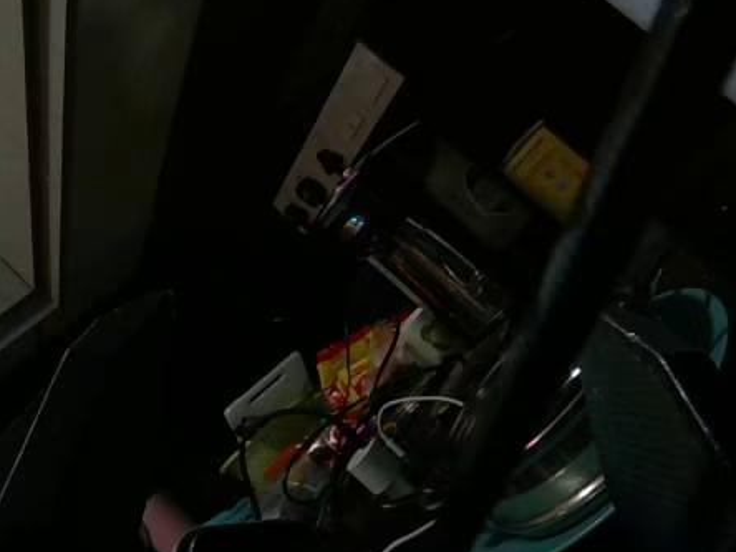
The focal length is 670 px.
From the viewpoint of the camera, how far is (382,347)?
982 mm

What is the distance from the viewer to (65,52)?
617 millimetres

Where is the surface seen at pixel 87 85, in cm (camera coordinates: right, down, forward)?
(-30.8, -20.8, 70.0)

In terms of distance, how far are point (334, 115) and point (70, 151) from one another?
0.324 metres

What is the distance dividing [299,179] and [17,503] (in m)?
0.841

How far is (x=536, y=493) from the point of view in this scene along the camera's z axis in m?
0.399

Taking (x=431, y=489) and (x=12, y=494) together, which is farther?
(x=431, y=489)

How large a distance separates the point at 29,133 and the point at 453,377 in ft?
1.805

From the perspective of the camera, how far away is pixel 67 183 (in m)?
0.824

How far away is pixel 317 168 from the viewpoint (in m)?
0.867

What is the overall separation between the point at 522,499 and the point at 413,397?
29.5 cm

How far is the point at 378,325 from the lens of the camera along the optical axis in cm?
100.2

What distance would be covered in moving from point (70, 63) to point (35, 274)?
0.525 m

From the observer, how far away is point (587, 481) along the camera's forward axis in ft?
1.227

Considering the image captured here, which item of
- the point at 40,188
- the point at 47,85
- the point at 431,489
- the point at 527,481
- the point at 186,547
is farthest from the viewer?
the point at 40,188

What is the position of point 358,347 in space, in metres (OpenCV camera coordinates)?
(-0.016, 0.104, 1.008)

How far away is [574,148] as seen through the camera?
2.361 feet

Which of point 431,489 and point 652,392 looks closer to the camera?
point 652,392

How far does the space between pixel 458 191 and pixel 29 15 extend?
1.503ft

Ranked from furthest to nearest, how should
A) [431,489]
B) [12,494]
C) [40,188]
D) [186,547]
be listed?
[40,188], [431,489], [186,547], [12,494]

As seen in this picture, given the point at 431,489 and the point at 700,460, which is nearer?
the point at 700,460

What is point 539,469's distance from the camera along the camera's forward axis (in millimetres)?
402

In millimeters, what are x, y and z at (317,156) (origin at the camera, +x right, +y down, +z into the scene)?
(-67, -156, 865)
